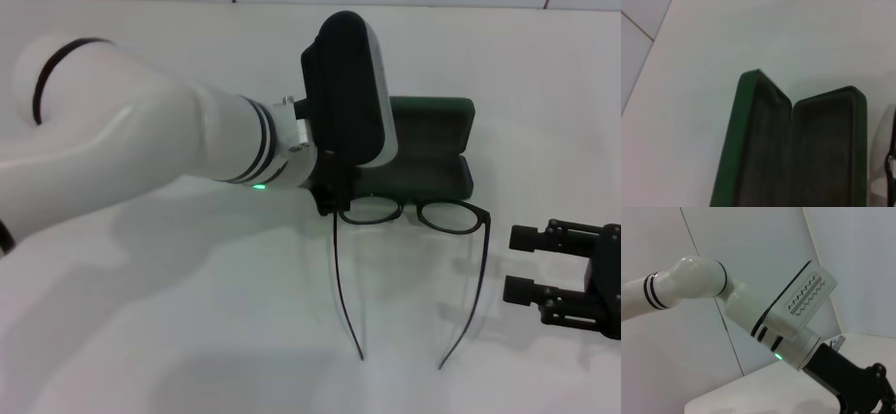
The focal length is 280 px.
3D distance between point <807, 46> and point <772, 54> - 0.04 meters
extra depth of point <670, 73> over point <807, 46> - 0.09 meters
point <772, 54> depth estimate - 0.32 meters
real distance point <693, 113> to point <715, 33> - 0.12 meters
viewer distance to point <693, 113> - 0.34 meters
